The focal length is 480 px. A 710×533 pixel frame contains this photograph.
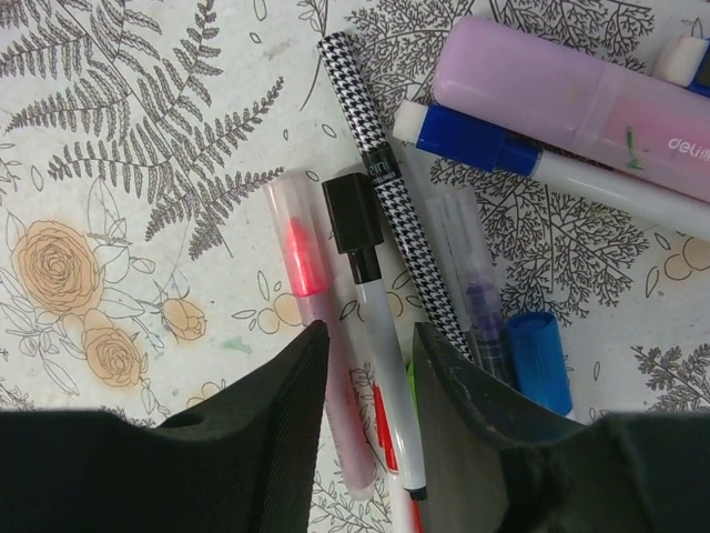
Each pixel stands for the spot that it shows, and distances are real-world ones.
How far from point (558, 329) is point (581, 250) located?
0.025 meters

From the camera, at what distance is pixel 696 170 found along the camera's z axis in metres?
0.120

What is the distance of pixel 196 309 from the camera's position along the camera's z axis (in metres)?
0.183

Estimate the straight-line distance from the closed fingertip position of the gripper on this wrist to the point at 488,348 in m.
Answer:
0.038

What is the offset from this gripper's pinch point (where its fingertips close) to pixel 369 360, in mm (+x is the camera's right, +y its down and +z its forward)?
(1, 14, 23)

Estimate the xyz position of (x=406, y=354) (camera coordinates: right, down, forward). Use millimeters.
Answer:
(18, 31, 167)

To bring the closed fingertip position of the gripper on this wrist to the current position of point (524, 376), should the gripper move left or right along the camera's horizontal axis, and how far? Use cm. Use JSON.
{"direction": "right", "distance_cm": 4.8}

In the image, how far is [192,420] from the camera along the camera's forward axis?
76 millimetres

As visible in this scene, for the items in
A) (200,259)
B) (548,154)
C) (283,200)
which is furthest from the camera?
(200,259)

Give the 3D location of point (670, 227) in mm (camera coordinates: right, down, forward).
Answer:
(90, -11, 132)

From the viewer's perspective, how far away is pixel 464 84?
4.95 inches

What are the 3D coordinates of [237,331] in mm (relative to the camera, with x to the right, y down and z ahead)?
(-44, 24, 181)

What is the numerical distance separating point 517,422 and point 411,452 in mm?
86

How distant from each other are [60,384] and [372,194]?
162 mm

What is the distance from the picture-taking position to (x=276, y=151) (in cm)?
16.1

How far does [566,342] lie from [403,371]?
5.4 cm

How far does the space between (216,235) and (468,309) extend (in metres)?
0.092

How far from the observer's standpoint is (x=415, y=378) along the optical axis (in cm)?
14.5

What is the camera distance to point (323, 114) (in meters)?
0.154

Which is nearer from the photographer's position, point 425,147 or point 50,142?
point 425,147

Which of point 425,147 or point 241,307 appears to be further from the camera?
point 241,307

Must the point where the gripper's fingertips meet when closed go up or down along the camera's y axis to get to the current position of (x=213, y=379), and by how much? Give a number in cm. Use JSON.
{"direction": "down", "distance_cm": 2.4}

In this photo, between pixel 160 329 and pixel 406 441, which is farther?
pixel 160 329

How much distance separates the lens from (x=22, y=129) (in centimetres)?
18.2

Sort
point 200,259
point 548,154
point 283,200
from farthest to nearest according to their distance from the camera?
1. point 200,259
2. point 283,200
3. point 548,154

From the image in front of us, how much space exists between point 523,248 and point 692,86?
6.1 centimetres

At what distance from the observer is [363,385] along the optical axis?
175mm
